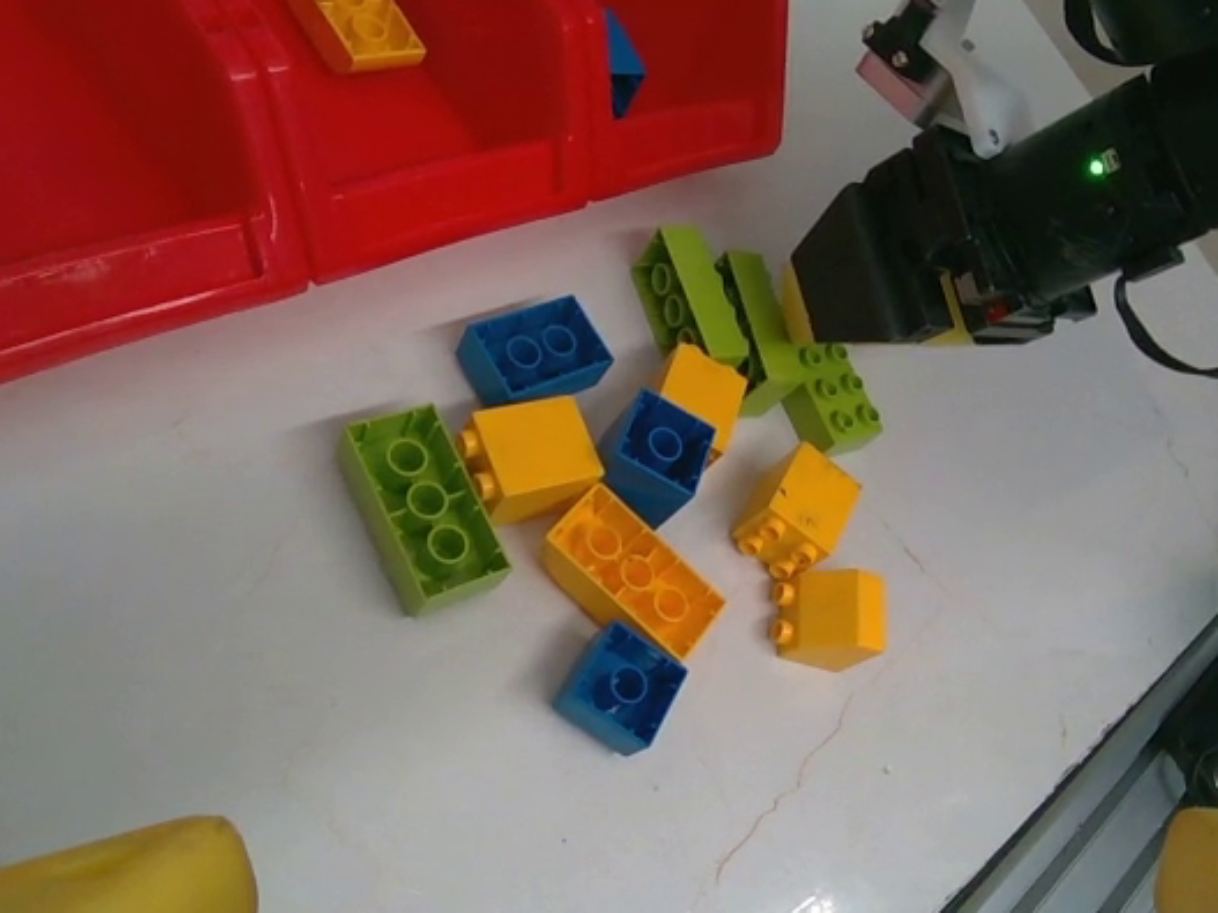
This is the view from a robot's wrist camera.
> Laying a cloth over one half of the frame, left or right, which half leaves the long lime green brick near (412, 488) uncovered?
Right.
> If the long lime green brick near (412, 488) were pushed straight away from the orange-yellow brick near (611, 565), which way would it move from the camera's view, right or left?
Left.
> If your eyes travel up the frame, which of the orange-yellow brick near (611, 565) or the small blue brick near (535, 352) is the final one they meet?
The small blue brick.
